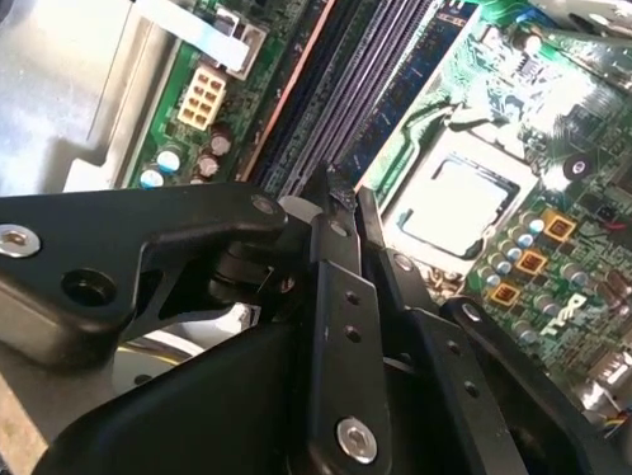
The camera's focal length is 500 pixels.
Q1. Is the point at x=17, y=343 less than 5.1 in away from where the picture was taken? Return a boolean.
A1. True

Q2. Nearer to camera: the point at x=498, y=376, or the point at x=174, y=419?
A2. The point at x=174, y=419

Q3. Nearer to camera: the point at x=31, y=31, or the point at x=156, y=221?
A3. The point at x=156, y=221

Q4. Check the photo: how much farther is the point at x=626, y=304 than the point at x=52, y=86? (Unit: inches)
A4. 2.0 in

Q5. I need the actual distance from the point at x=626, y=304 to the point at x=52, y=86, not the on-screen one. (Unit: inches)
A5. 10.5 in

